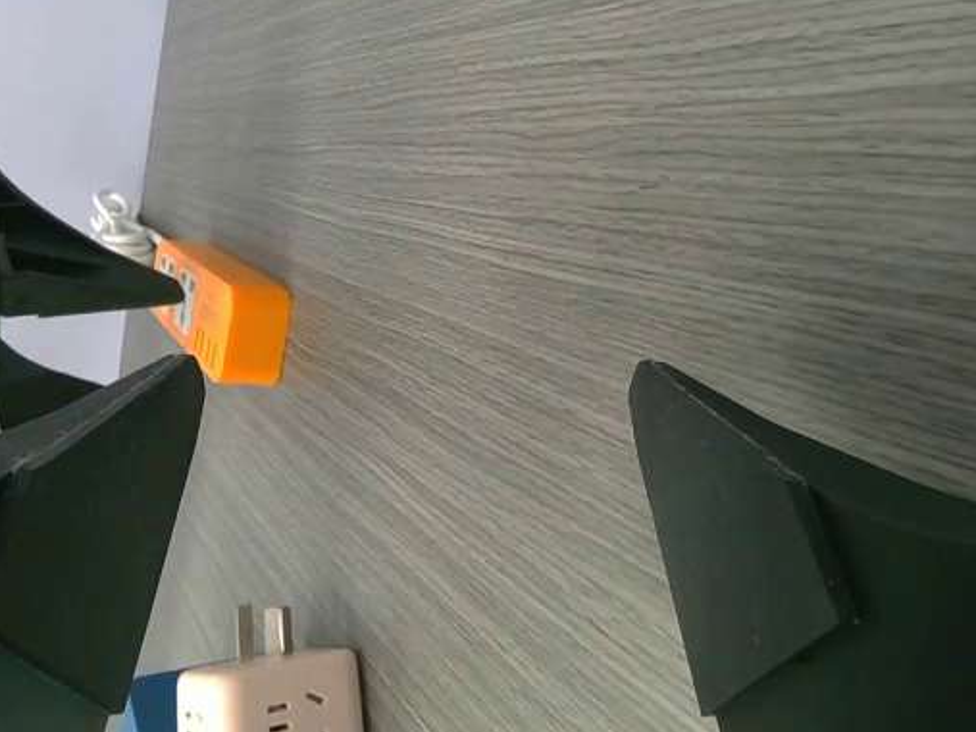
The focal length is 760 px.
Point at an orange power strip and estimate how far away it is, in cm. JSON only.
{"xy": [233, 314], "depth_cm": 35.6}
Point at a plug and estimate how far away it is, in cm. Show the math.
Position in the image: (283, 698)
Edges: (181, 676), (357, 676)
Size in the image = 357 − 181 = 176 px
Physical size ≈ 6.7 cm
Depth = focal length × physical size / size in the image = 760 × 6.7 / 176 = 28.9 cm
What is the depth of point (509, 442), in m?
0.23
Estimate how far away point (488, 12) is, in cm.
25.3
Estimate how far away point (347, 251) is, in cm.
32.6
